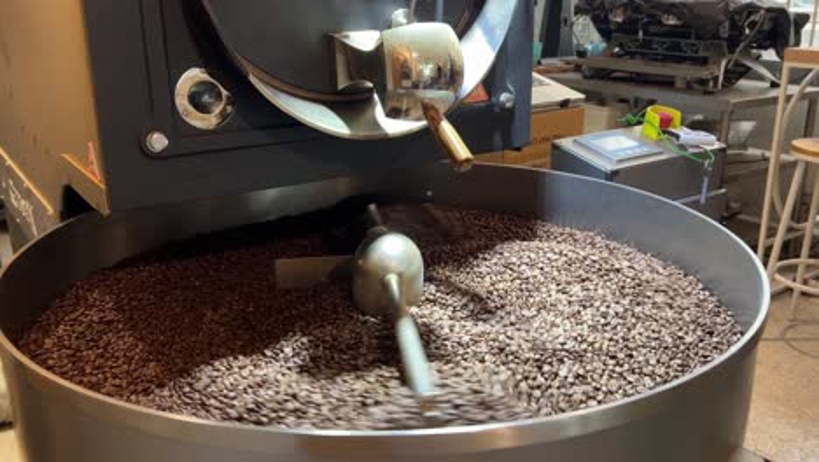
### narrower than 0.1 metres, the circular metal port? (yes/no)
Yes.

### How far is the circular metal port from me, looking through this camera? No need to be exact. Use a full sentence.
Looking through the camera, the circular metal port is about 1.4 metres away.

